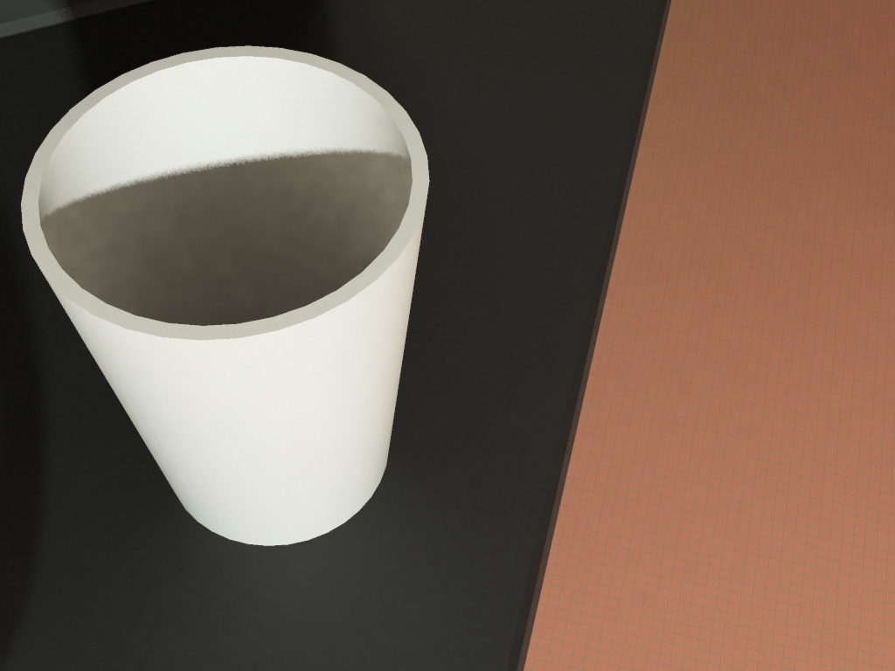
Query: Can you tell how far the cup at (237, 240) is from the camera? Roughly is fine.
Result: The cup at (237, 240) has a depth from the camera of 0.29 m.
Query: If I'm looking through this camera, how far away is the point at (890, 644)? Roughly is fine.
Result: The point at (890, 644) lies at roughly 0.99 m from the camera.
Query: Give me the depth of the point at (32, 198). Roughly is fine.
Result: From the lens, the point at (32, 198) is about 0.24 m away.
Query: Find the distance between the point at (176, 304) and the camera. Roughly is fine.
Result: Looking through the camera, the point at (176, 304) is about 0.29 m away.
